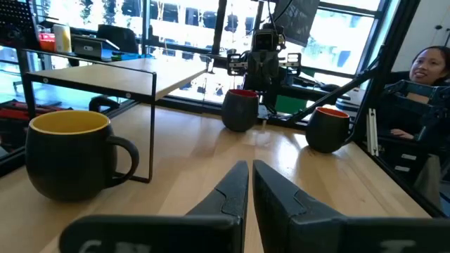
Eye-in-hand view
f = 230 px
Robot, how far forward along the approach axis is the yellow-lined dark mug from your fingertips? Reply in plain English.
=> About 14.3 centimeters.
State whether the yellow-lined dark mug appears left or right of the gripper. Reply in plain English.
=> left
